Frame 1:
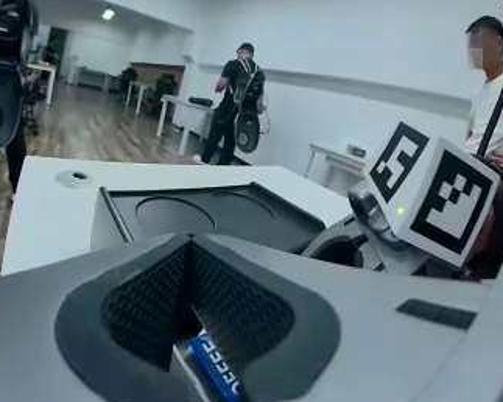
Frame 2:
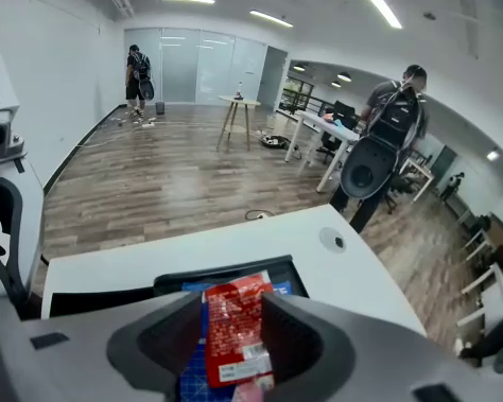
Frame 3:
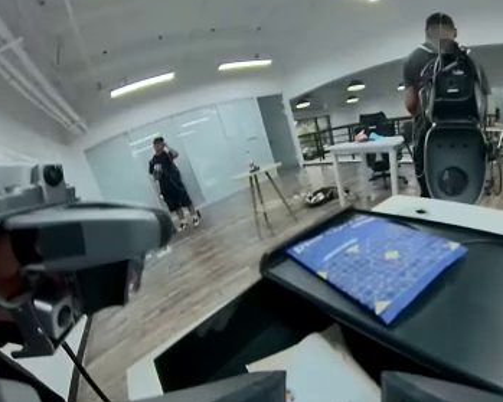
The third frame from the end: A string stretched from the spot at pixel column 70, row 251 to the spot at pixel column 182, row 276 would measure 201 mm.
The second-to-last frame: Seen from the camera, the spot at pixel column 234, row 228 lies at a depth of 277 mm.
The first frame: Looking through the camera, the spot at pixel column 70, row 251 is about 222 mm away.
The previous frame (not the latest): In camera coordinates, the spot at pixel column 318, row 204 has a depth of 1798 mm.
